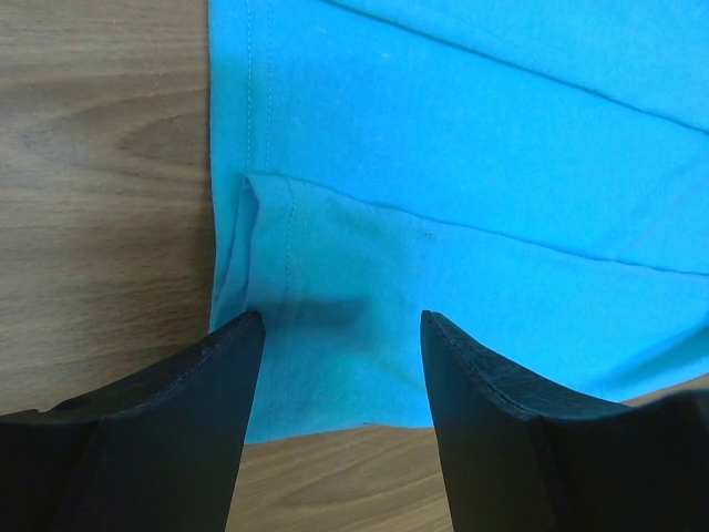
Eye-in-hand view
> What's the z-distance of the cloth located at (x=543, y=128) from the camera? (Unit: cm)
Approximately 18.3 cm.
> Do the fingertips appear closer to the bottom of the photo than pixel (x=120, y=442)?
No.
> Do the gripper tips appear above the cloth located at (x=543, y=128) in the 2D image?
No.
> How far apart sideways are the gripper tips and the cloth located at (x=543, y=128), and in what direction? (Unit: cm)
8.5 cm to the right.
